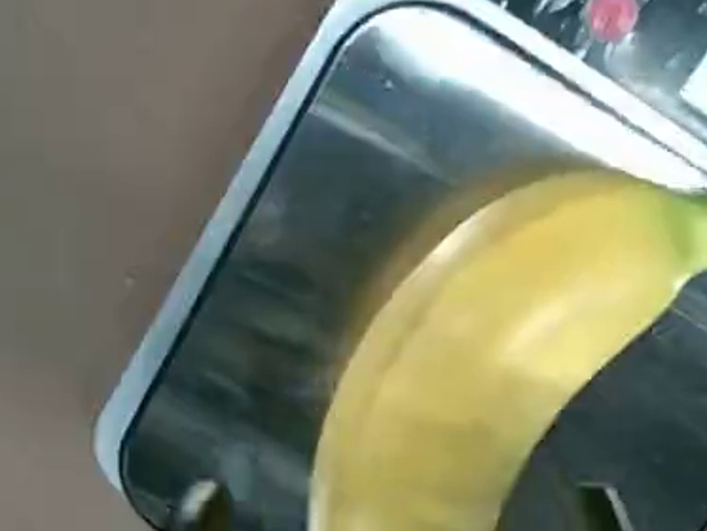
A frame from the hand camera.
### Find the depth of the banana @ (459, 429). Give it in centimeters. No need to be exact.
15 cm

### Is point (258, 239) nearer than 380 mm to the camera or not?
yes

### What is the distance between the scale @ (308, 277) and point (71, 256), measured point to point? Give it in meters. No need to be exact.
0.07 m

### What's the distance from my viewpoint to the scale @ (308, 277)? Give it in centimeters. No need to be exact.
18 cm

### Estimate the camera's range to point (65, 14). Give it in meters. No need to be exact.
0.19 m

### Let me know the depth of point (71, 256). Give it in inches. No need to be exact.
8 in

